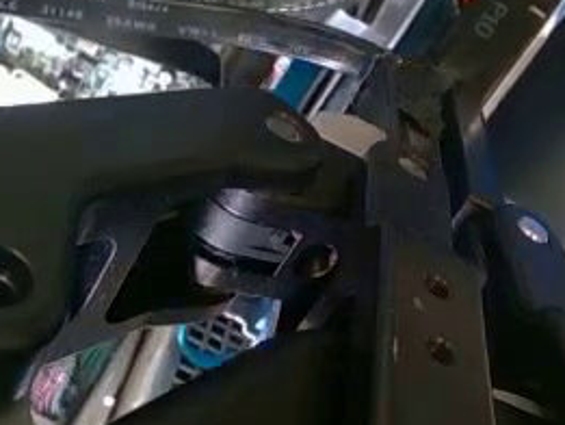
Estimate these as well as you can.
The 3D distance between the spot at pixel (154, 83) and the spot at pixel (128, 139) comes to 0.218 m.
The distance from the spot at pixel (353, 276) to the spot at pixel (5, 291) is 0.036 m.
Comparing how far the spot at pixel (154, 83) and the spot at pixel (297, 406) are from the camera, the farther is the spot at pixel (154, 83).
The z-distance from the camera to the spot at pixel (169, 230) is 0.106 m.
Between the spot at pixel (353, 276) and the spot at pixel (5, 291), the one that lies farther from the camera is the spot at pixel (353, 276).
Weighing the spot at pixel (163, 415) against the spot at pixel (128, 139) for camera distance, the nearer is the spot at pixel (163, 415).
